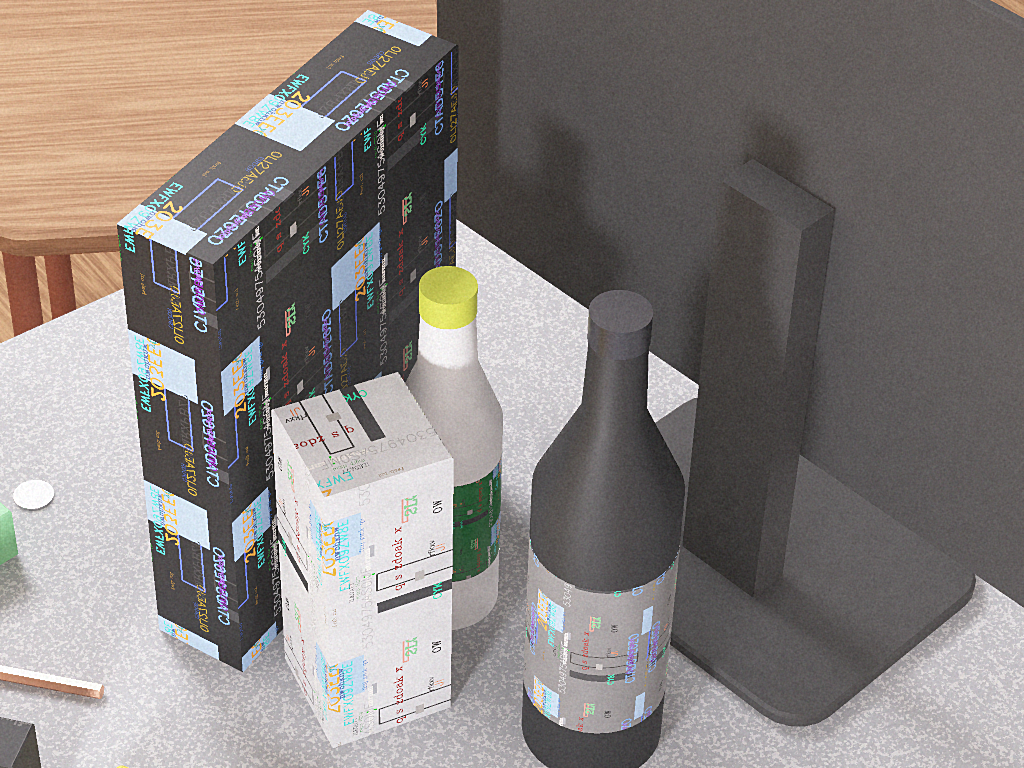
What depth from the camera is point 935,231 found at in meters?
1.235

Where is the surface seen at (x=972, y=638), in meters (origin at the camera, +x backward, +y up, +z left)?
(-1.445, -0.144, -0.260)

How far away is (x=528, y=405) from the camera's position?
1576 millimetres

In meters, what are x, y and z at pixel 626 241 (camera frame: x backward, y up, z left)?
(-1.423, 0.079, -0.064)

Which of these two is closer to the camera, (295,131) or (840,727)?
(295,131)

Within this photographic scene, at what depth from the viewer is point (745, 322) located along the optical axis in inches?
52.53

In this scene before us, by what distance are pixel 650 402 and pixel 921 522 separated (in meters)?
0.272

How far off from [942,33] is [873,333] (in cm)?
19.2

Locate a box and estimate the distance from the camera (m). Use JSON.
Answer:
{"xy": [365, 556], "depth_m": 1.286}

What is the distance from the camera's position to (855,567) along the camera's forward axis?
146.9 cm

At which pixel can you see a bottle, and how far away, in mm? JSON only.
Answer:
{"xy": [603, 560], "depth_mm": 1248}

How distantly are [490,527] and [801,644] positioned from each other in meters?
0.187

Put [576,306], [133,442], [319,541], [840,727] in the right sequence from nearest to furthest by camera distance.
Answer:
1. [319,541]
2. [840,727]
3. [133,442]
4. [576,306]

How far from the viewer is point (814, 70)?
4.079ft

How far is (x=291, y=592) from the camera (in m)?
1.362

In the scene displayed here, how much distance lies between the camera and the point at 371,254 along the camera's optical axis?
135.2 centimetres

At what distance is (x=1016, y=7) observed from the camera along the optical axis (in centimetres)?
334.4

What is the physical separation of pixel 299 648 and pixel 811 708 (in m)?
0.280
